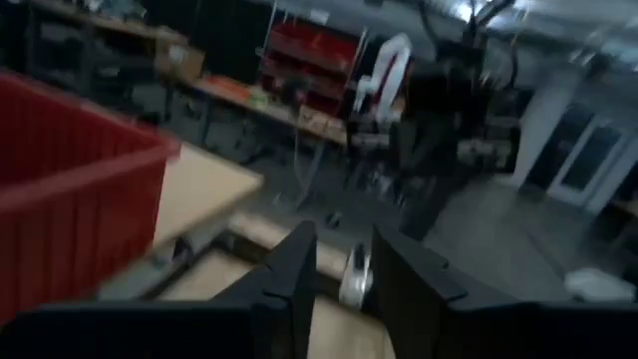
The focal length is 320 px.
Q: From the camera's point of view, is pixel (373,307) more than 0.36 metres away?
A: yes
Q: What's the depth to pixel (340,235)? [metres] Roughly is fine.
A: 2.86
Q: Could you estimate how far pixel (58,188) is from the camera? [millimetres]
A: 336
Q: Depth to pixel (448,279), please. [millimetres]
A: 67
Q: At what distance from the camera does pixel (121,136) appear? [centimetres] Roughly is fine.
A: 53
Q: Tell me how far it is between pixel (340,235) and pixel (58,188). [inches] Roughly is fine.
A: 102
